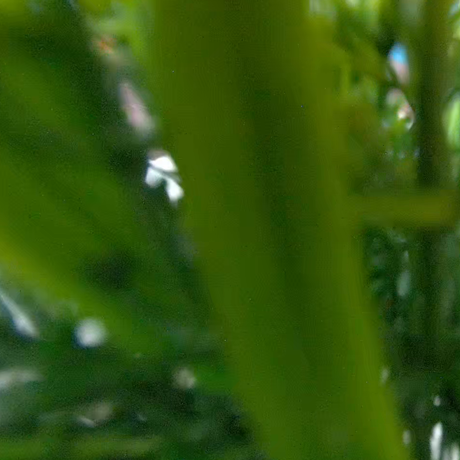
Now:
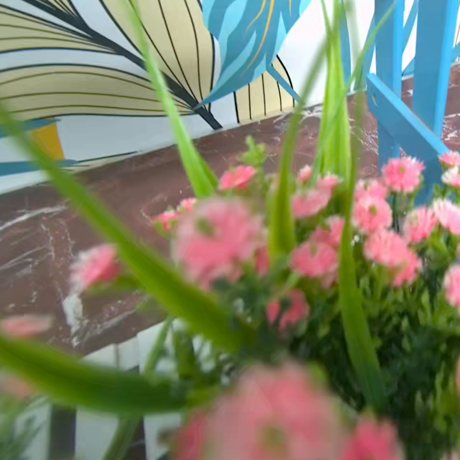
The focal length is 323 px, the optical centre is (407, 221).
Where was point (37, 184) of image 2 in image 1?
out of view
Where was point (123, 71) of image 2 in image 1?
out of view
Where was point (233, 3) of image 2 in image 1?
out of view
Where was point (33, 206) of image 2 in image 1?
out of view
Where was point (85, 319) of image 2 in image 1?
out of view
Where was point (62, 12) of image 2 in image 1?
out of view
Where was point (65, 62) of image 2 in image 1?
out of view
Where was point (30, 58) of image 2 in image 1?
out of view
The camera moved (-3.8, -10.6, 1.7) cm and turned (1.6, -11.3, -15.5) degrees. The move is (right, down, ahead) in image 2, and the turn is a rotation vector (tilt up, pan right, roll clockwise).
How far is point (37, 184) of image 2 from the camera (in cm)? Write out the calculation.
Same point in image 1: out of view, so can't triangulate
Estimated depth ≈ 31.4 cm
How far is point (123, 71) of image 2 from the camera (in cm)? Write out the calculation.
Same point in image 1: out of view, so can't triangulate
Estimated depth ≈ 32.8 cm
